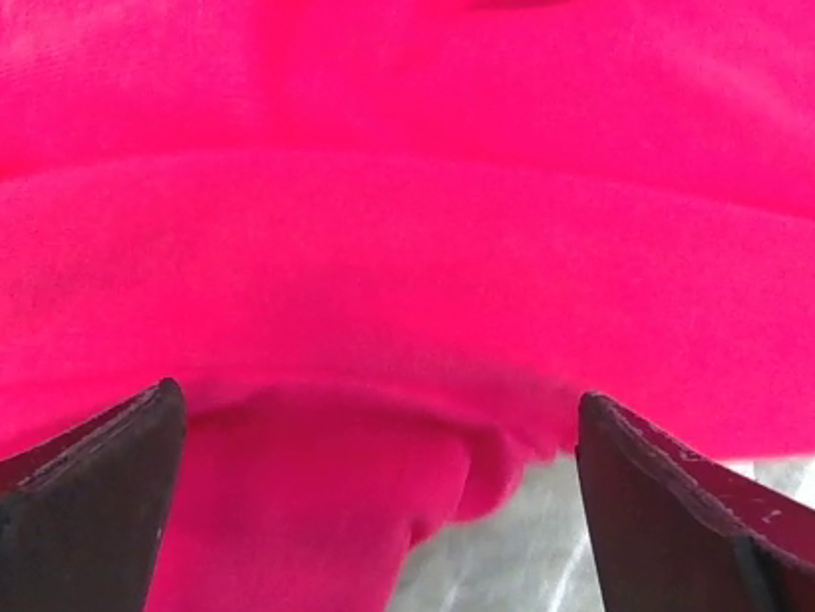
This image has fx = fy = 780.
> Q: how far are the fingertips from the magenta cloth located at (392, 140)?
~84 millimetres
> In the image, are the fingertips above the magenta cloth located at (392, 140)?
no
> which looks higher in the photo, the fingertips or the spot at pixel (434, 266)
the spot at pixel (434, 266)
